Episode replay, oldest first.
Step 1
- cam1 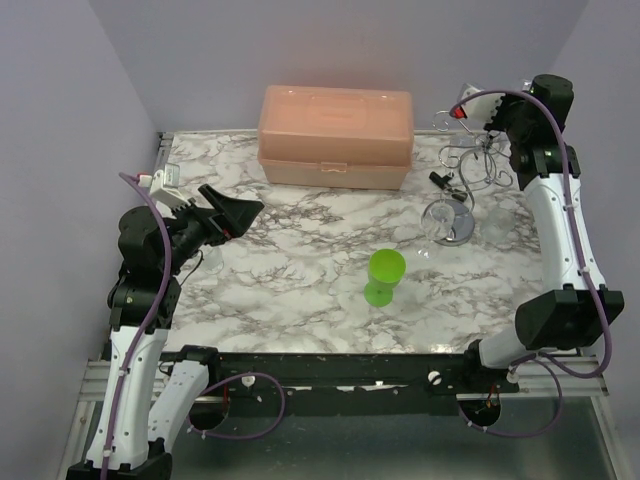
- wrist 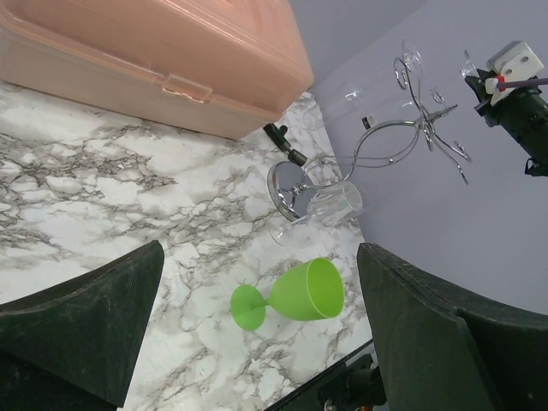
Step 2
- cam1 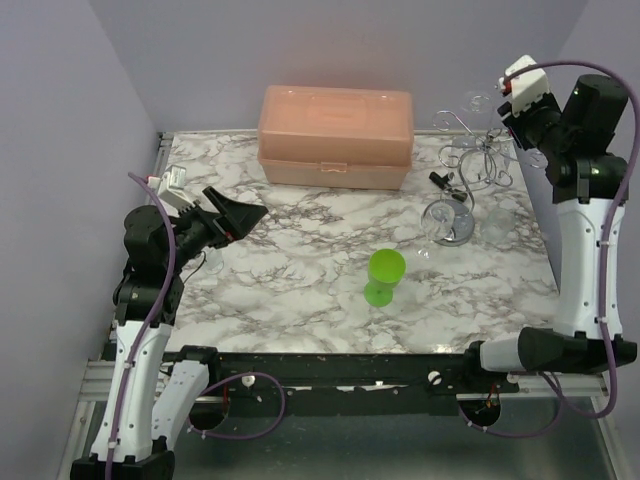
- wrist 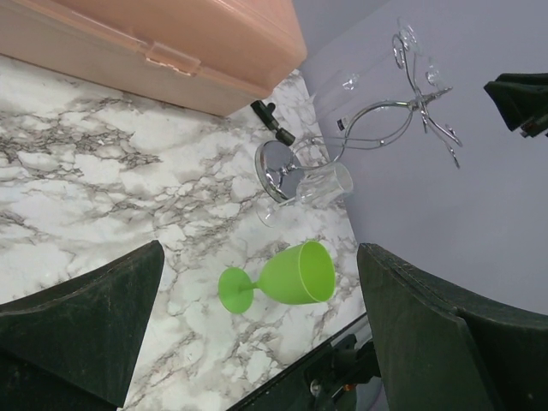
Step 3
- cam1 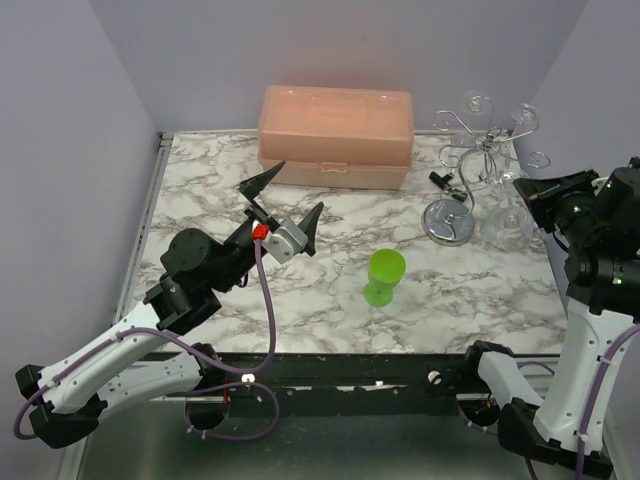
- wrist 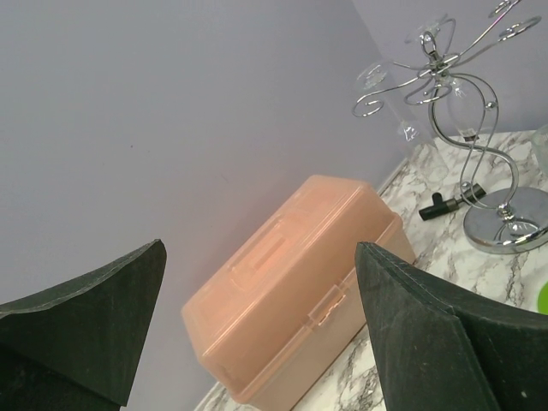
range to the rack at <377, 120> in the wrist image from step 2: 0.900 m
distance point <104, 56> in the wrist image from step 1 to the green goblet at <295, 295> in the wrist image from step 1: 0.379 m
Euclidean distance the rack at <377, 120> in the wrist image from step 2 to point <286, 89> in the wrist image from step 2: 0.258 m
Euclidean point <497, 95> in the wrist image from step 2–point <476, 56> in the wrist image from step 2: 0.338 m
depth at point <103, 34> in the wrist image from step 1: 0.376 m
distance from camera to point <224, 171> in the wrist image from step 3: 0.714 m
